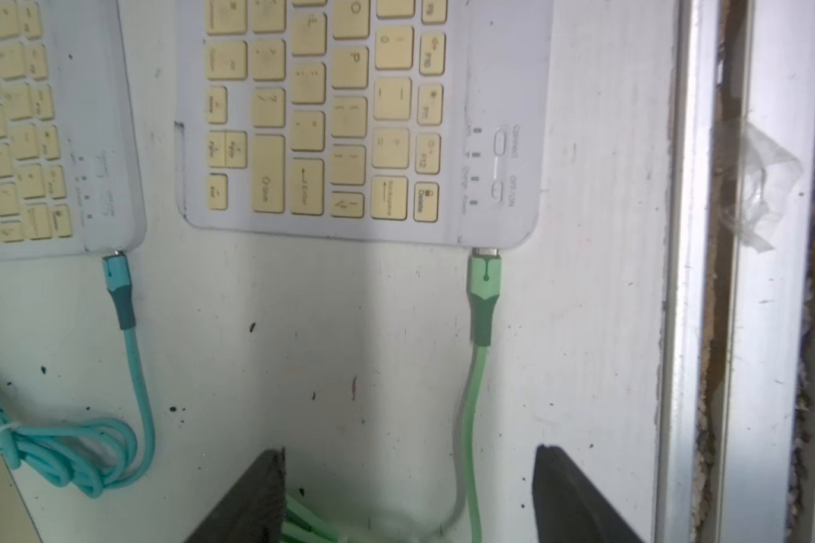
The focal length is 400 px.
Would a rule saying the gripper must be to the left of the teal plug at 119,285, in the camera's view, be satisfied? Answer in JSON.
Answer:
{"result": "no"}
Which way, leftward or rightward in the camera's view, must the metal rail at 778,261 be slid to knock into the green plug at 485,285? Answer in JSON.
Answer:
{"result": "leftward"}
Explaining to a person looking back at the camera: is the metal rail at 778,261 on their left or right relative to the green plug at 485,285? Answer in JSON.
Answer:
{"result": "left"}
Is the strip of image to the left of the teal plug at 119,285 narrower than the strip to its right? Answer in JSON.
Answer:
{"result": "yes"}
